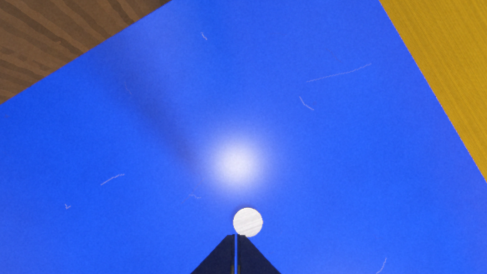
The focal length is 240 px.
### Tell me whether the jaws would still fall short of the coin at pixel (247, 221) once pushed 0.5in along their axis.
Yes.

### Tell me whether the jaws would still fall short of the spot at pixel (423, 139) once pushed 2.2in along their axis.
No.

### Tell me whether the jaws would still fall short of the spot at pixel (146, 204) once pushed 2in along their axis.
No.

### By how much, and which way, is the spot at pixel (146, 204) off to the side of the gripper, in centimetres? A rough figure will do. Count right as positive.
-7

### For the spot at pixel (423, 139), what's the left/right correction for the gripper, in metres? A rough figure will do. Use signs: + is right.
0.14

